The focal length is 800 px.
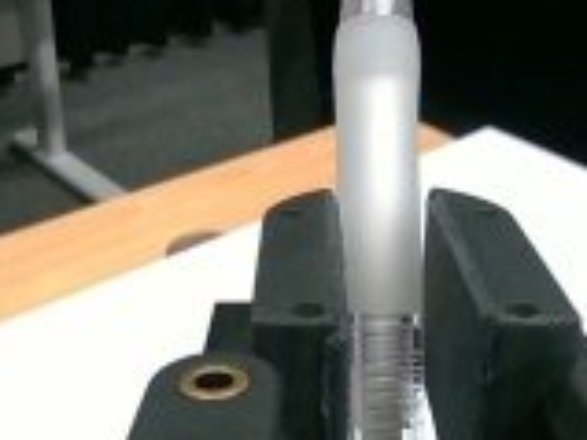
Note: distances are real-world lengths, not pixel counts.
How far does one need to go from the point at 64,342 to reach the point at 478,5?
2.855ft

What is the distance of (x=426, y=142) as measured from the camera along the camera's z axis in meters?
0.612

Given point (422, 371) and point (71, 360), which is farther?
point (71, 360)

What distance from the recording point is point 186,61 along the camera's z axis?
262.4cm

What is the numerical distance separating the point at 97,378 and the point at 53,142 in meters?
1.635

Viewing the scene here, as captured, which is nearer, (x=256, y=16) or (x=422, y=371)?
(x=422, y=371)

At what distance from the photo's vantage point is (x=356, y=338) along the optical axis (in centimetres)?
9.7

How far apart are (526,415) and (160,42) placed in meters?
2.663

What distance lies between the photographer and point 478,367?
0.258ft

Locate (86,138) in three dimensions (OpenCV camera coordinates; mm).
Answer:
(-518, -200, 2072)

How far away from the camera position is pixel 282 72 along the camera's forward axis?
1.575 metres

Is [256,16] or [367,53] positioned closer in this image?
[367,53]

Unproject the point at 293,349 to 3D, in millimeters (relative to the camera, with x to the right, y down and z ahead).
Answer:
(0, 13, 77)

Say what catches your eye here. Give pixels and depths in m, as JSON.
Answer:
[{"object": "frosted white pen", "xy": [378, 134], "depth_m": 0.096}]

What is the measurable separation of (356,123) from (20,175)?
1.907 m

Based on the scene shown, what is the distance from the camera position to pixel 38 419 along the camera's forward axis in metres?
0.316

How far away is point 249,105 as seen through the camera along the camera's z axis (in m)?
2.331

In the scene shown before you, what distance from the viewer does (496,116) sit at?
3.587ft
